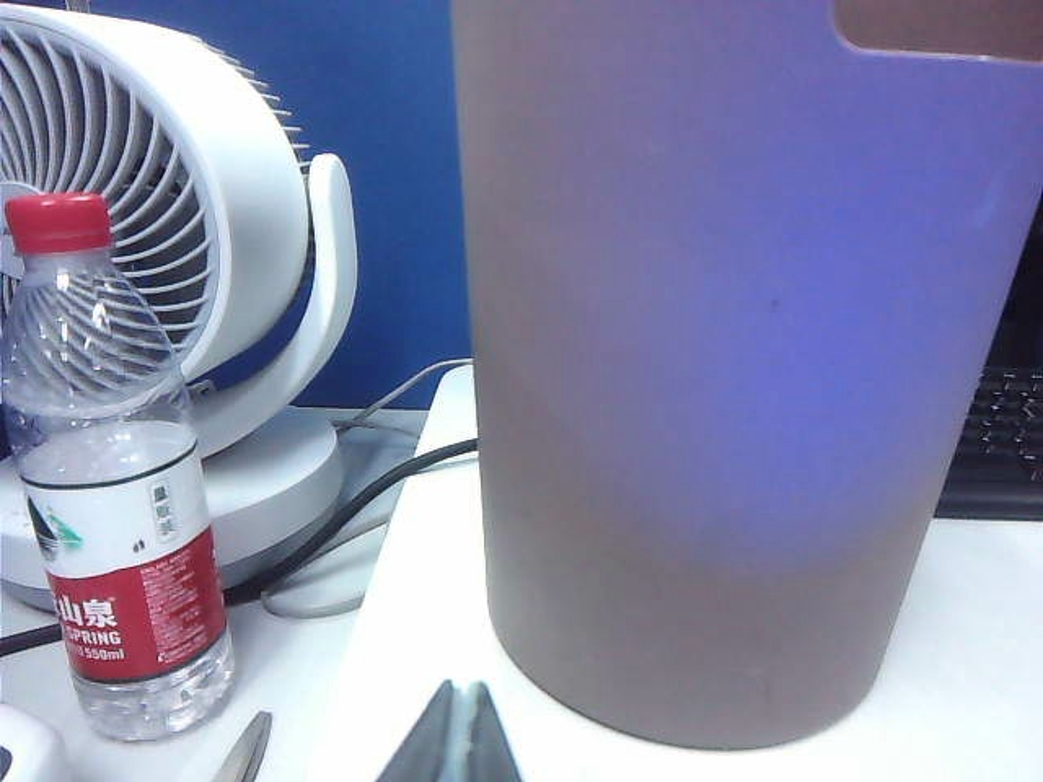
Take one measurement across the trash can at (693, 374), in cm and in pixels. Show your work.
Actual size ≈ 15.4 cm
Edges: (476, 374), (980, 374)
Size in pixels = 980 - 476 = 504 px
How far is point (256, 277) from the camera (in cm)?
38.1
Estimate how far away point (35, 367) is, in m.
0.27
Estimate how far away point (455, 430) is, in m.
0.48
